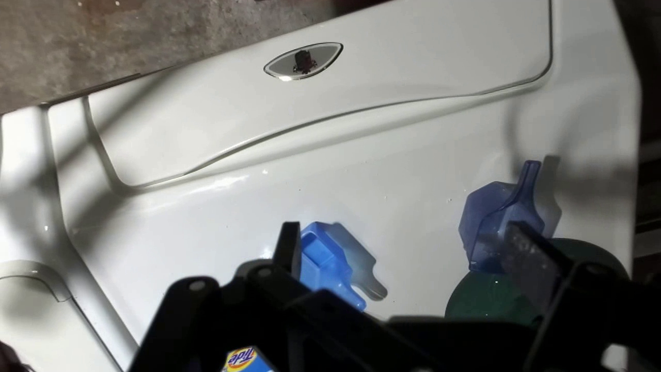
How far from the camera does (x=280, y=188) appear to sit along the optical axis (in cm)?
44.2

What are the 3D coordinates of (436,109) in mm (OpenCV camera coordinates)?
(113, -87, 417)

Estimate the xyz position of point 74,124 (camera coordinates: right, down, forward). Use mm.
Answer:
(-325, -80, 477)

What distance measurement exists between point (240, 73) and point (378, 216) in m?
0.238

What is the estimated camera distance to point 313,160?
0.430m

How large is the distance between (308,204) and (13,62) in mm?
1494

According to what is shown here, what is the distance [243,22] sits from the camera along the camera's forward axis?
49.98 inches

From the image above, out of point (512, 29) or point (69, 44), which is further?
point (69, 44)

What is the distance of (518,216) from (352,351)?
1.161 ft

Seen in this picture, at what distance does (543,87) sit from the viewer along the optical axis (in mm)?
410

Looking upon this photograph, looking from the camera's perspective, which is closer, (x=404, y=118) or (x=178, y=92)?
(x=404, y=118)

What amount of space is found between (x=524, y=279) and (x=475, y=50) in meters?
0.341

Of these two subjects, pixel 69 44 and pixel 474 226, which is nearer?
pixel 474 226

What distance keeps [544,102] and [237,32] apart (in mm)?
1119

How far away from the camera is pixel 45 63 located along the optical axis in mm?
1343

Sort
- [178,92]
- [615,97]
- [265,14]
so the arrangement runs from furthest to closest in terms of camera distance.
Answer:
1. [265,14]
2. [178,92]
3. [615,97]

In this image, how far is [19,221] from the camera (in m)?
0.470

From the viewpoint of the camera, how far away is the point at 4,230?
0.473 meters

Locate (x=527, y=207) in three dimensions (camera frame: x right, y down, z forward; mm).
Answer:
(194, 20, 379)

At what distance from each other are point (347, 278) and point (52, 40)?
144.8 centimetres

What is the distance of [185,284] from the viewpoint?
0.106 metres

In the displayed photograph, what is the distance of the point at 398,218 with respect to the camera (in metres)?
0.460

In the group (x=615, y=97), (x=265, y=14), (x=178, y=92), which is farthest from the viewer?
(x=265, y=14)
